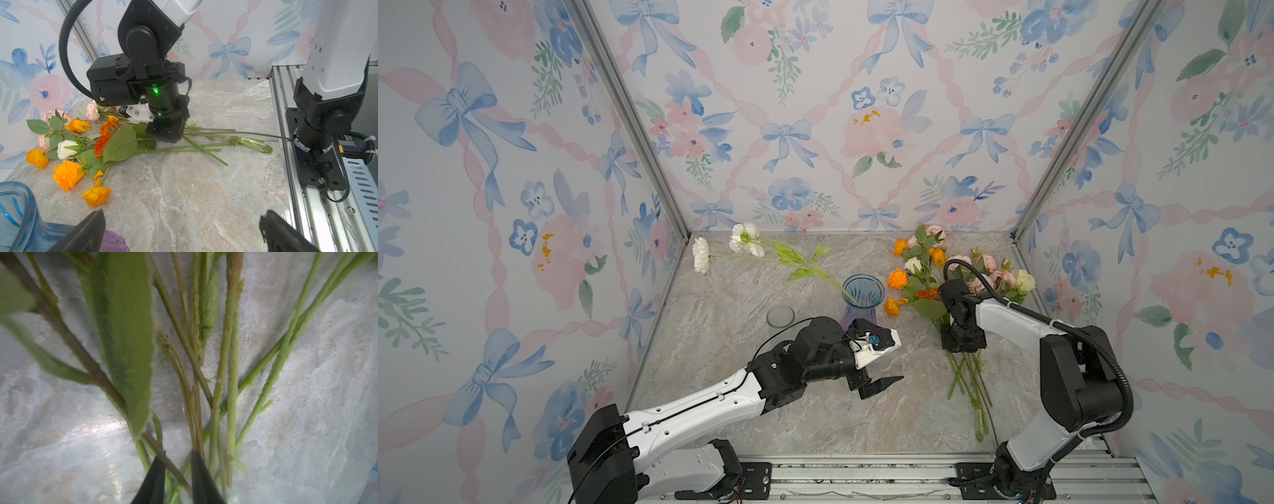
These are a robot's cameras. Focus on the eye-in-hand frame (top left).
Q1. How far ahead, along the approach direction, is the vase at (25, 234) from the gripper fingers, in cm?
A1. about 1.8 cm

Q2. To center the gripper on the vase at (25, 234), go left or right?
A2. left

